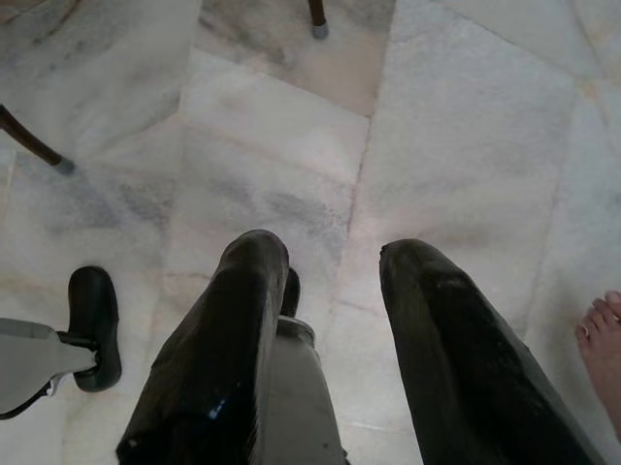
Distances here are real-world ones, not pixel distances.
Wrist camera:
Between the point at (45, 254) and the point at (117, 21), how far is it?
Estimated: 413mm.
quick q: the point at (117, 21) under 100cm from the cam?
Yes.
